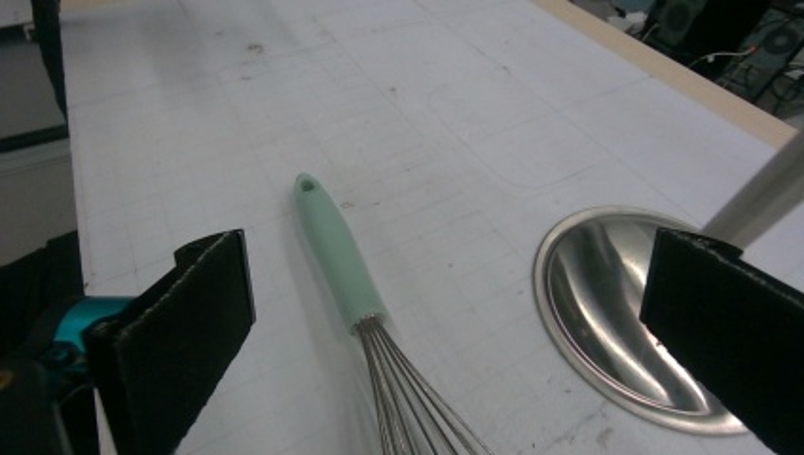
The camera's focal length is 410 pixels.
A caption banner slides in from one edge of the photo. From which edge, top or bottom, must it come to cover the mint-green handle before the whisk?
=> Top.
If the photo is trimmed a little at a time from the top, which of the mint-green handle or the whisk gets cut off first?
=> The mint-green handle.
